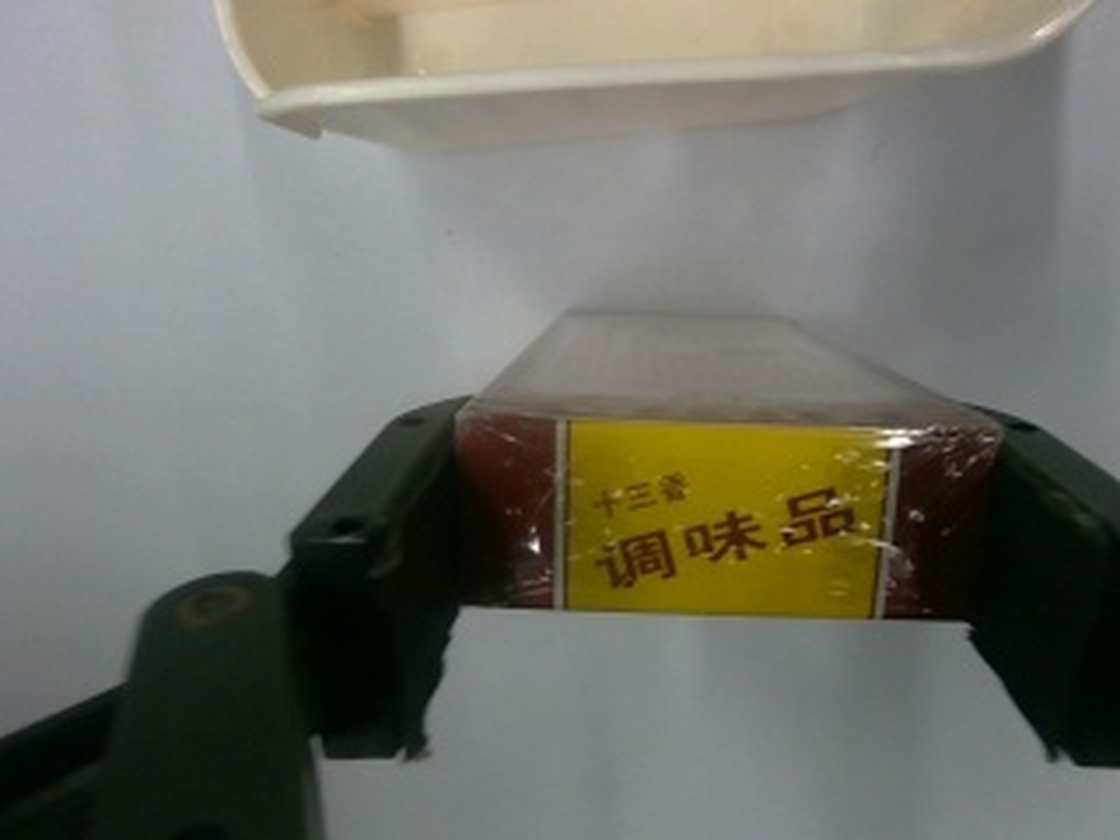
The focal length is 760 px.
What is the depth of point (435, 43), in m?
0.18
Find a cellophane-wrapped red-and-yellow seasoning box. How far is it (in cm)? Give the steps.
Pixel: (715, 474)
Endpoints: (459, 458), (987, 474)
Apparent size = √((987 - 459)² + (474 - 458)²) = 528 px
Actual size ≈ 5.6 cm
Distance from the camera = focal length · actual size / apparent size = 760 · 5.6 / 528 = 8.1 cm
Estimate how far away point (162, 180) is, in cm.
19.5
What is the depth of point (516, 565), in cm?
8.3
